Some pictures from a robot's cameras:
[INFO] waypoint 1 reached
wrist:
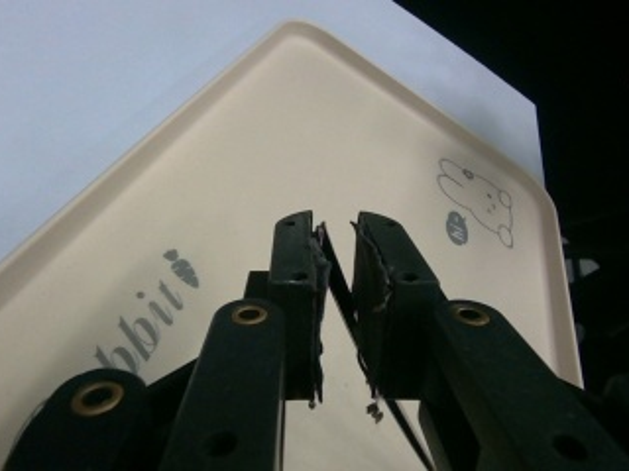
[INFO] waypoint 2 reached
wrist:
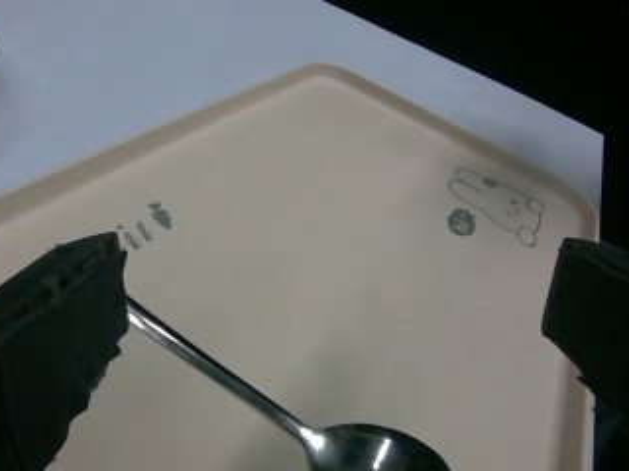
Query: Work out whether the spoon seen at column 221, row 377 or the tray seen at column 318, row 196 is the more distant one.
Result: The tray.
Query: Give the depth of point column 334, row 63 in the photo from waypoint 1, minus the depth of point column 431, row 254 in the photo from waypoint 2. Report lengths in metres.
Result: 0.086 metres.
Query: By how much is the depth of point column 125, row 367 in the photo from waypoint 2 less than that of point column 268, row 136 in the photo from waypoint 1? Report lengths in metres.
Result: 0.097 metres.
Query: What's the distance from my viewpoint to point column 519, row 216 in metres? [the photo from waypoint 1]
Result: 0.346 metres.
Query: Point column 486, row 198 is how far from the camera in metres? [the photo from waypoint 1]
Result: 0.335 metres.
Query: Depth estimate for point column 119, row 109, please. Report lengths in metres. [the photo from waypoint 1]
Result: 0.213 metres.
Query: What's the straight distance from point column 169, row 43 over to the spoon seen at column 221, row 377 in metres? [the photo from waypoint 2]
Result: 0.311 metres.
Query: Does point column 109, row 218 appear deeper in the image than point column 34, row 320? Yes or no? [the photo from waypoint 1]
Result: Yes.
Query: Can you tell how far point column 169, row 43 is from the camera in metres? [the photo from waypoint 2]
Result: 0.364 metres.
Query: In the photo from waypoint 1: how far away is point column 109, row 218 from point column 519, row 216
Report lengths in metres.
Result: 0.303 metres.
